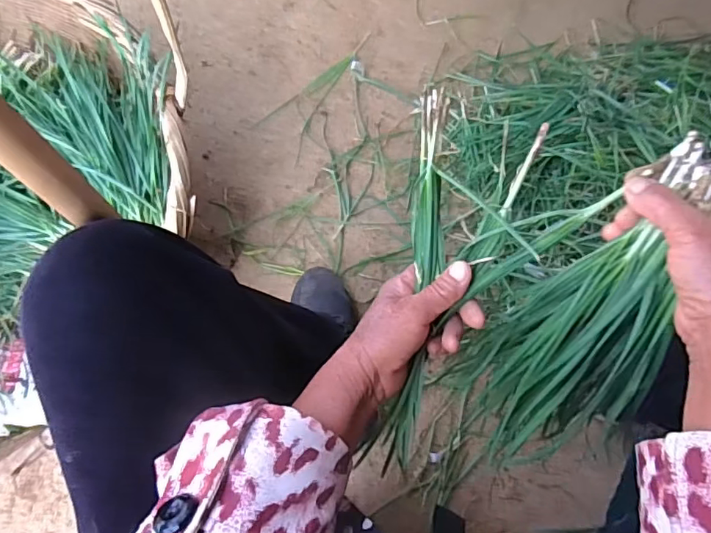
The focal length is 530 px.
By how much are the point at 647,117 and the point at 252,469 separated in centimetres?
70.7

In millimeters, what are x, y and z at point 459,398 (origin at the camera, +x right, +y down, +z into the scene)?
(146, 186, 749)

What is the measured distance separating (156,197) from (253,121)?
0.798 ft

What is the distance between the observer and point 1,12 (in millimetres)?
766

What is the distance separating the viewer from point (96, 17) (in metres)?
0.72

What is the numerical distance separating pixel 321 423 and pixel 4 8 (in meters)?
0.80

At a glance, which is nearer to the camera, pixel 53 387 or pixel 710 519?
pixel 710 519

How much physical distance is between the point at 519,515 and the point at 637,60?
68.6 cm

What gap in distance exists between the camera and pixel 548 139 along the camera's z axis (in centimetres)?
75.8

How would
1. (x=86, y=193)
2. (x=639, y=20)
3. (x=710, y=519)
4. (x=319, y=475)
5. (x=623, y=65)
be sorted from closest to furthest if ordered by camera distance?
(x=710, y=519), (x=319, y=475), (x=86, y=193), (x=623, y=65), (x=639, y=20)

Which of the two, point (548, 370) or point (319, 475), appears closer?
point (319, 475)

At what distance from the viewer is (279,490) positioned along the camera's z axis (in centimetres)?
32.0

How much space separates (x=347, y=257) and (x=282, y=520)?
0.52 metres

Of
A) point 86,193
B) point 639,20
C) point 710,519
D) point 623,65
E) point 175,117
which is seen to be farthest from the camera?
point 639,20

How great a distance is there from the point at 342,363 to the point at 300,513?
0.11 metres

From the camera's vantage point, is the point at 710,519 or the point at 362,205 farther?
the point at 362,205

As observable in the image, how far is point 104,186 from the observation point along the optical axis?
27.71 inches

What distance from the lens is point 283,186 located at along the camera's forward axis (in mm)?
838

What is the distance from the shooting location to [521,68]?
0.87m

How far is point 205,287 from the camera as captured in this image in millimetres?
387

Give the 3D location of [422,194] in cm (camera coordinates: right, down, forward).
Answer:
(5.4, -5.7, 42.5)

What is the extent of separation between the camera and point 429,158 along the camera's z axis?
42.9cm

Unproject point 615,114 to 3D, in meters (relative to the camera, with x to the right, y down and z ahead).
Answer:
(0.349, -0.204, 0.717)
